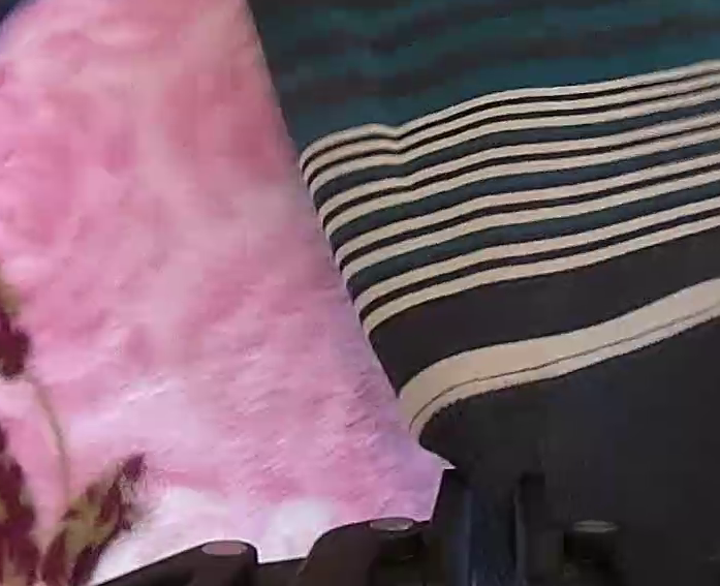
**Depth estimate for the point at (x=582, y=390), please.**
0.205 metres.

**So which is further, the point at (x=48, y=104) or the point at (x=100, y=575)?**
The point at (x=48, y=104).

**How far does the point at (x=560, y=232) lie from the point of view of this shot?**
0.224 metres.

